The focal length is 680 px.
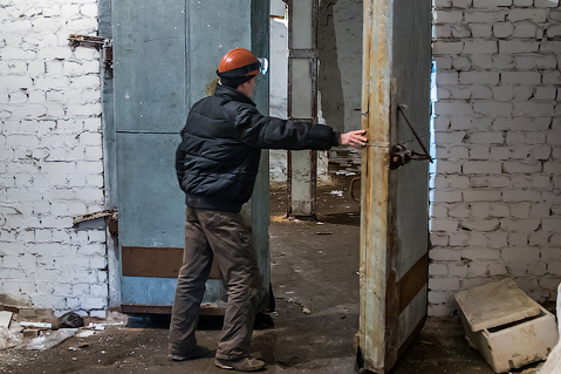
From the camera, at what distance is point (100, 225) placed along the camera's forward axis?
14.4ft

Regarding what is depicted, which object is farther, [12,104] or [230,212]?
[12,104]

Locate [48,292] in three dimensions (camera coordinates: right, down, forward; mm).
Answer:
(-1508, 686, 4498)

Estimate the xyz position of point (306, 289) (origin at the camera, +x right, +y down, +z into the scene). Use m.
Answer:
(0.20, 0.77, 5.14)

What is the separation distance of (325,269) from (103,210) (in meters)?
2.08

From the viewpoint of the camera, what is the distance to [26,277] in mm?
4493

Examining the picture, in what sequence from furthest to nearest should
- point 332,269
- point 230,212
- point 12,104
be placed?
point 332,269 > point 12,104 > point 230,212

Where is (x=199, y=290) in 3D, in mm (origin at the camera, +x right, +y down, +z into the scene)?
(-447, 572, 3805)

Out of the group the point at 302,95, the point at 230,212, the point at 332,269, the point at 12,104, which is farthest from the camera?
the point at 302,95

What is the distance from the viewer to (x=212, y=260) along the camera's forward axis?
3809 millimetres

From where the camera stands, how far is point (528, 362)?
3.51m

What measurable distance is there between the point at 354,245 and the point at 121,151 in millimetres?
3048

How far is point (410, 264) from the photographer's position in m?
3.72

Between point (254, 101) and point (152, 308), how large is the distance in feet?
4.74

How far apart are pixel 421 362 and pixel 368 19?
185cm

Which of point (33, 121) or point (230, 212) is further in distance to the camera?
point (33, 121)

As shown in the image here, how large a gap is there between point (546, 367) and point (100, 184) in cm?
280

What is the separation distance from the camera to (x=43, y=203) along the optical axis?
440 centimetres

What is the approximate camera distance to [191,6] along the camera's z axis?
3.98 metres

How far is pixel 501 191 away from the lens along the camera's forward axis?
4.12 m

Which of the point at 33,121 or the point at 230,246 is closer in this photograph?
the point at 230,246

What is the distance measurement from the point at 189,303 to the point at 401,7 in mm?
1923

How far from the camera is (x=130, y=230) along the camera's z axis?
167 inches
